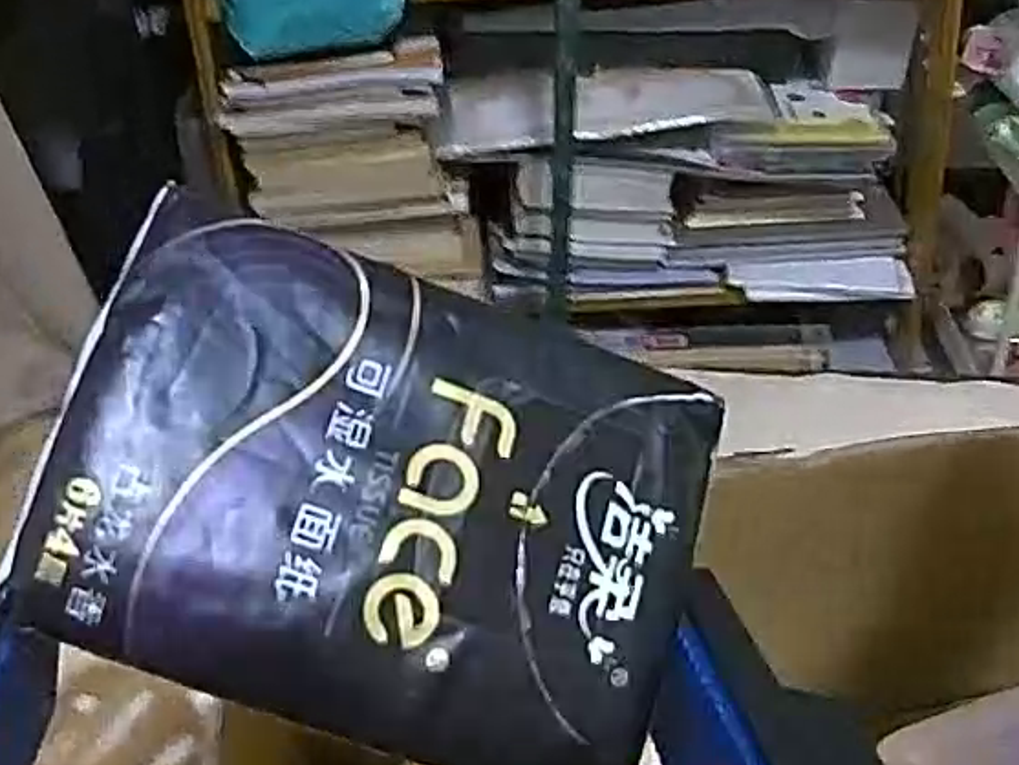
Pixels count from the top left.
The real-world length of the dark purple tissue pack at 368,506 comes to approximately 0.061m.
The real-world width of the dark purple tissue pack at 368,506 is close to 0.043m.
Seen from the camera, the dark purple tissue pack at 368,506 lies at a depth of 0.102m.
